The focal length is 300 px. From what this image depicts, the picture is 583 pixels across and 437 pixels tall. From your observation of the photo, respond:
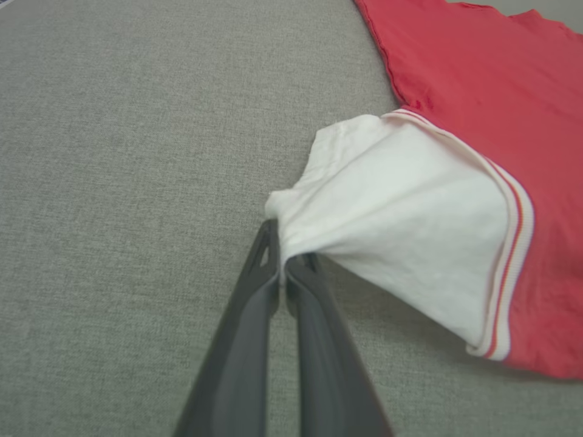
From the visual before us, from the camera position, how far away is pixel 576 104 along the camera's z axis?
0.264 metres

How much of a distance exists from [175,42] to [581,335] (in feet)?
1.064

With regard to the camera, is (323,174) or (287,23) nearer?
(323,174)

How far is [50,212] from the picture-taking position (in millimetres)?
142

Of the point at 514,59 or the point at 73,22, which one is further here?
the point at 514,59

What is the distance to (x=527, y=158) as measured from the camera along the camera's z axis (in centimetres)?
21.1

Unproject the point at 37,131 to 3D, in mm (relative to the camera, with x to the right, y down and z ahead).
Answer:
(-154, -53, 163)

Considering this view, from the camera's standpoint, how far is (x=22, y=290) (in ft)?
0.411

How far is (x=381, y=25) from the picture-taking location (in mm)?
277

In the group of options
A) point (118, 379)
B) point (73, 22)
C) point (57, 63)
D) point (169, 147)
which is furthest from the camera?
point (73, 22)

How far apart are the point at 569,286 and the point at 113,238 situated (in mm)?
237

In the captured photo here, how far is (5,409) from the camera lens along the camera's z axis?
0.353 feet

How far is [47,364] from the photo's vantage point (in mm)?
117

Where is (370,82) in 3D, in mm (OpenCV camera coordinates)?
(61, -105, 228)

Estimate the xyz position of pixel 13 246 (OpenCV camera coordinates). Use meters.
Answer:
(-0.136, 0.014, 0.132)

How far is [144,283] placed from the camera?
13.6 centimetres

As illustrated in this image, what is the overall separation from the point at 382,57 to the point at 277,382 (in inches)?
9.90

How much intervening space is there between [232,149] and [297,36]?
145 mm

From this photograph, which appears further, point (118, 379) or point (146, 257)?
point (146, 257)

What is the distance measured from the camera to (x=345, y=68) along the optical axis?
0.234 metres

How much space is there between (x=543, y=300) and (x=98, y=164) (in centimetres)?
25.1

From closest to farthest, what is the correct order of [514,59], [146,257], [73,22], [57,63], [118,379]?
[118,379], [146,257], [57,63], [73,22], [514,59]

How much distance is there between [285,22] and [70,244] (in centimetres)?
25.2
